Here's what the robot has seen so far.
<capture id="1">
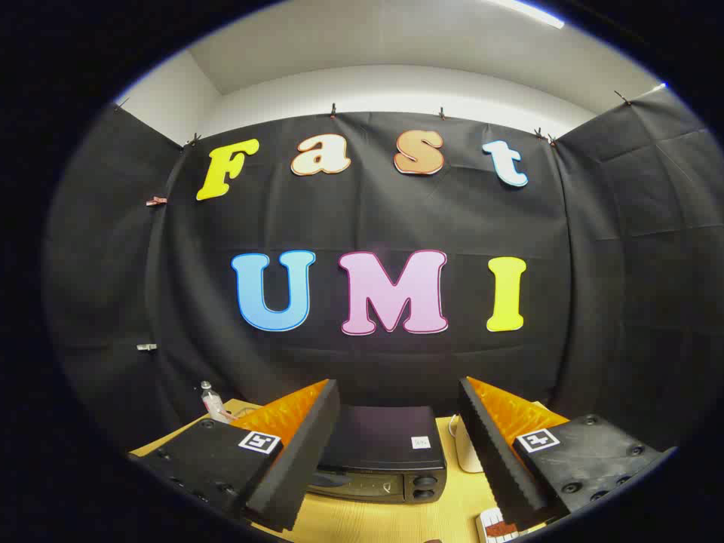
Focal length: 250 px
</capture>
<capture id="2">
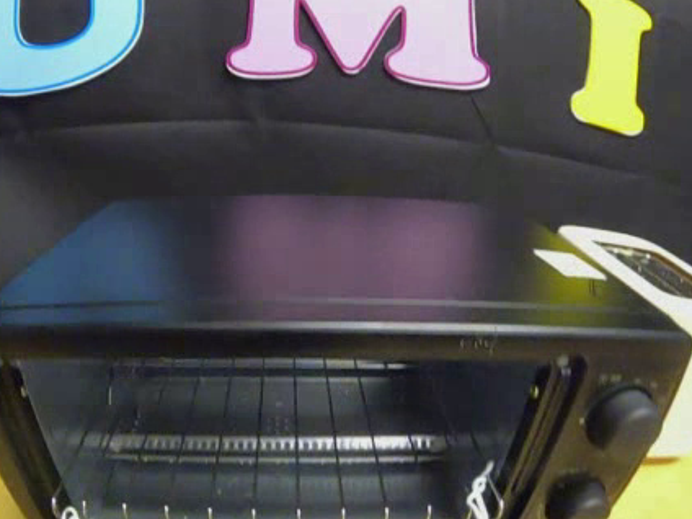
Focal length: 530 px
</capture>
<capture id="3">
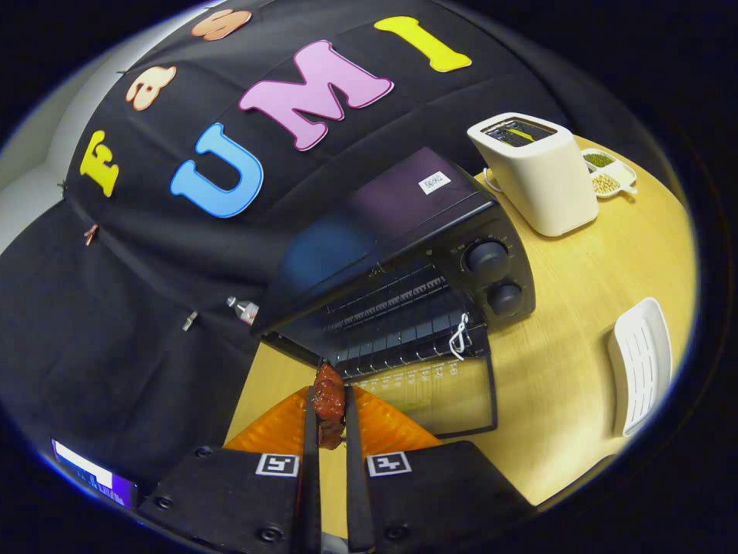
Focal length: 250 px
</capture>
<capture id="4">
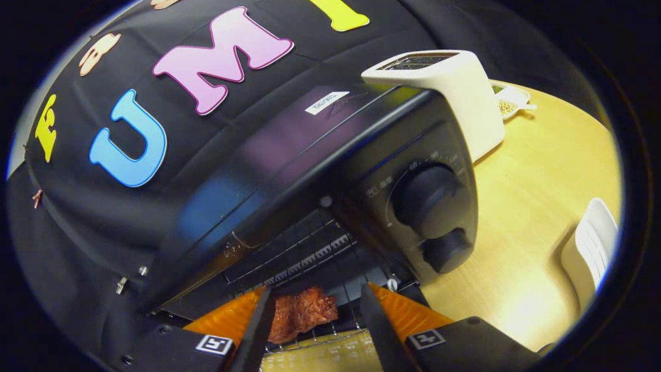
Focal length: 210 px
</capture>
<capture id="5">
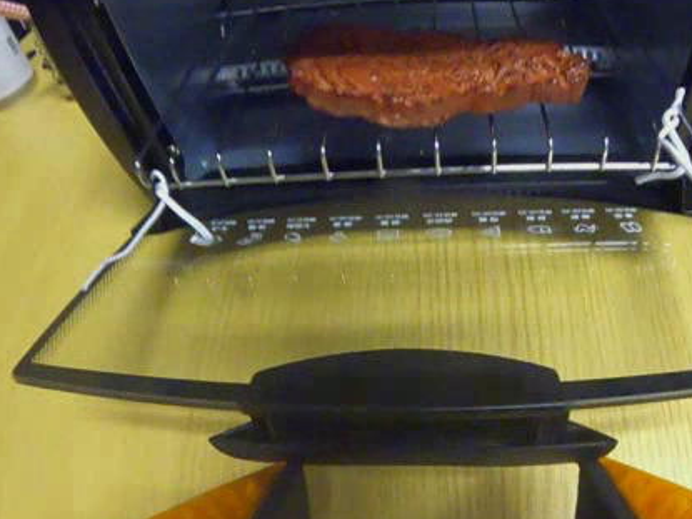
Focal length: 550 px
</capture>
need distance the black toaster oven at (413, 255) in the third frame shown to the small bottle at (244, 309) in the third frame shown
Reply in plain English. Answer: The black toaster oven at (413, 255) in the third frame shown and the small bottle at (244, 309) in the third frame shown are 52.9 cm apart.
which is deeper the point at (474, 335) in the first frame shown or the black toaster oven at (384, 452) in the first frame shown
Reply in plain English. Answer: Of the point at (474, 335) in the first frame shown and the black toaster oven at (384, 452) in the first frame shown, the one sitting further away is the point at (474, 335) in the first frame shown.
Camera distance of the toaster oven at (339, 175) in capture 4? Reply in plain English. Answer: The toaster oven at (339, 175) in capture 4 has a depth from the camera of 7.5 cm.
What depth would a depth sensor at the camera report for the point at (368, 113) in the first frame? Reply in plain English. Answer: Seen from the camera, the point at (368, 113) in the first frame lies at a depth of 89.1 cm.
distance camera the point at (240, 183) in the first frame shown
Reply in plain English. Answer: The depth of the point at (240, 183) in the first frame shown is 88.8 cm.
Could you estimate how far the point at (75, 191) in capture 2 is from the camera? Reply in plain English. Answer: The camera is separated from the point at (75, 191) in capture 2 by 65.4 cm.
